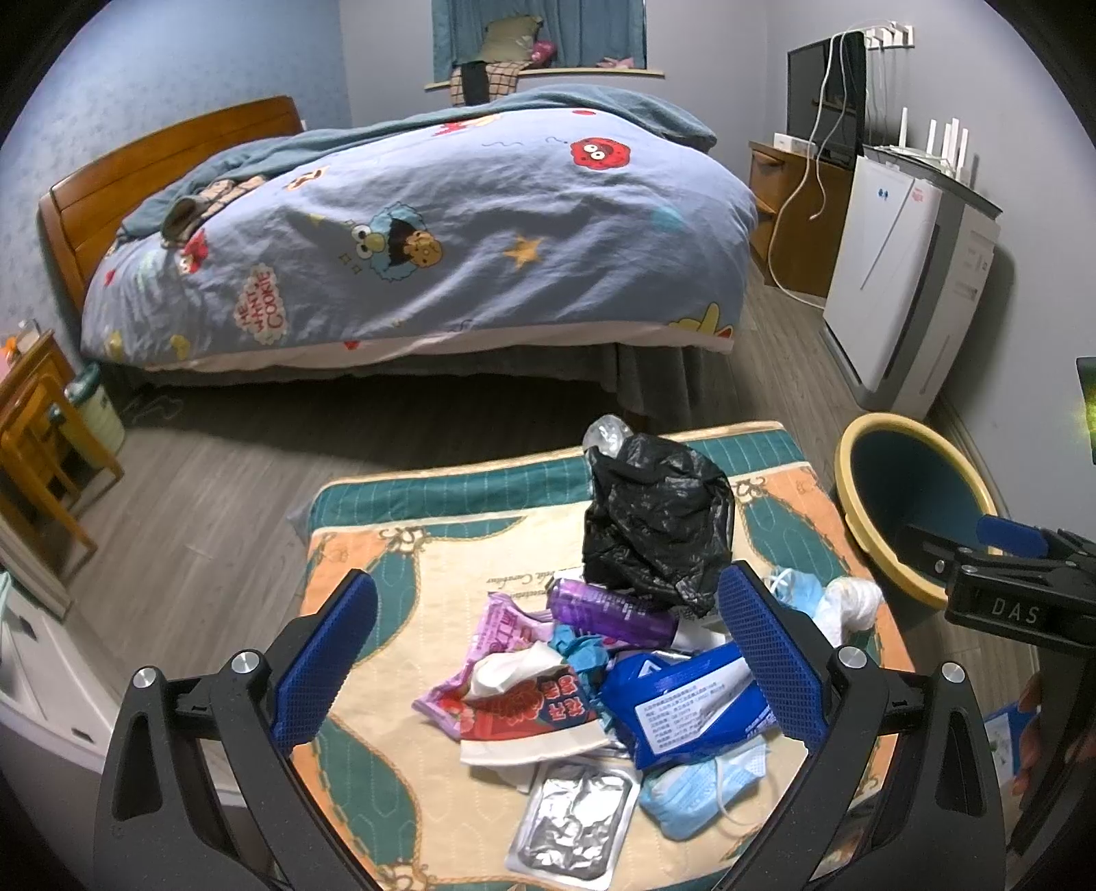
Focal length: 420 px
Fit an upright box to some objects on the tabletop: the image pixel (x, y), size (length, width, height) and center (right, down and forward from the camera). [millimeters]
black plastic bag: [657, 521]; [137, 110, 85]; [83, 64, 309] mm

